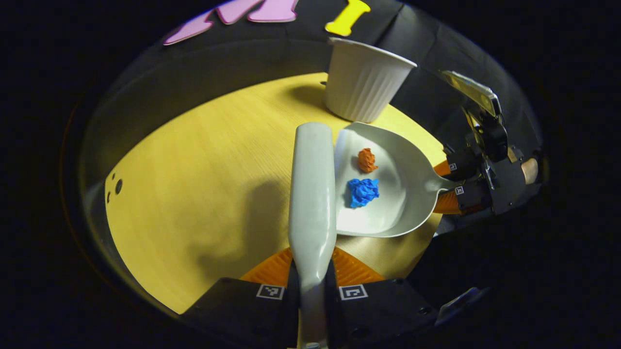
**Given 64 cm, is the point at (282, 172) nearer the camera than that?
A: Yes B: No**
A: Yes

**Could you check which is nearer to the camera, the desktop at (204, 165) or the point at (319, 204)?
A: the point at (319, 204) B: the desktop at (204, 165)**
A: the point at (319, 204)

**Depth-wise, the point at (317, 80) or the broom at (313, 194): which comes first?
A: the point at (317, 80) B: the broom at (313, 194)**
B: the broom at (313, 194)

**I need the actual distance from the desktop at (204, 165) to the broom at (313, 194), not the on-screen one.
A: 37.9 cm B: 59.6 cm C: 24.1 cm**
C: 24.1 cm

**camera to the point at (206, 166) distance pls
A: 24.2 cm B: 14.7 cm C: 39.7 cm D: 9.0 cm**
A: 24.2 cm

